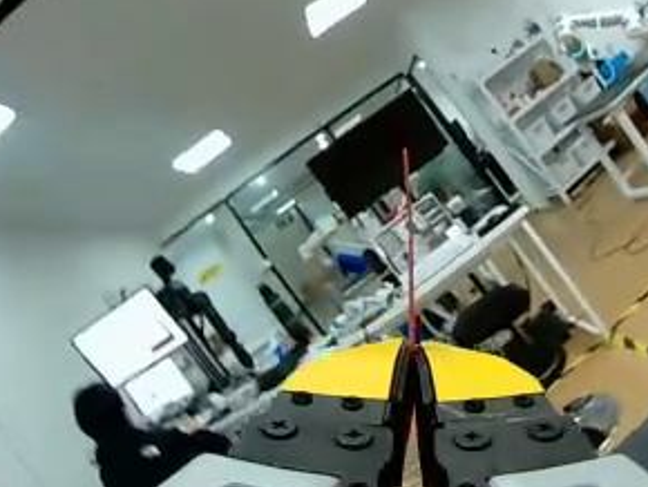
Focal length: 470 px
Looking through the camera, the surface at (412, 10) is about 447 centimeters away.
The picture puts the surface at (622, 222) at a depth of 272 centimeters.
Measured from the camera, the surface at (226, 81) sits behind the surface at (36, 141) by 102 centimeters.
A string stretched from the surface at (412, 10) to the surface at (83, 266) would measure 429 centimeters.
The actual distance between the surface at (36, 141) and the surface at (43, 90) is close to 53 centimeters.
The direct distance between the surface at (226, 81) and the surface at (262, 166) works out to 187 centimeters.
Of the two, the surface at (43, 90) and the surface at (83, 266), the farther is the surface at (83, 266).
